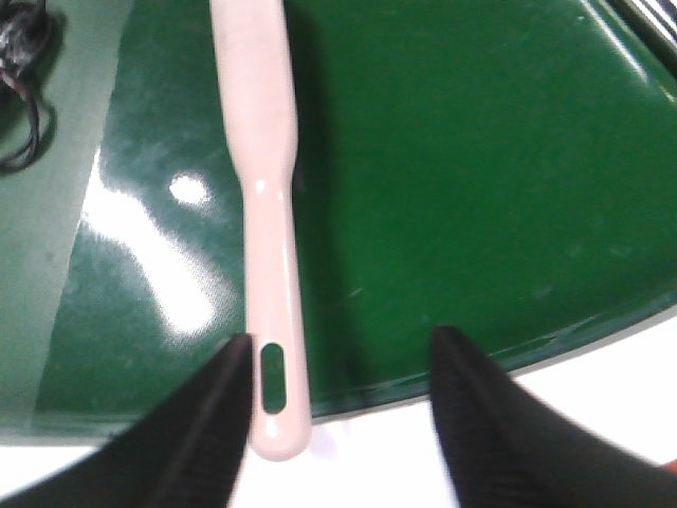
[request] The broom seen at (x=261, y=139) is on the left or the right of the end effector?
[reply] left
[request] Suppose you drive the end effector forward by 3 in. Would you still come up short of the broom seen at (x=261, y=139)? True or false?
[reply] True
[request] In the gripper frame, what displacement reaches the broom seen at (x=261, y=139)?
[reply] Left 1.5 in, up 0.8 in and forward 6.5 in
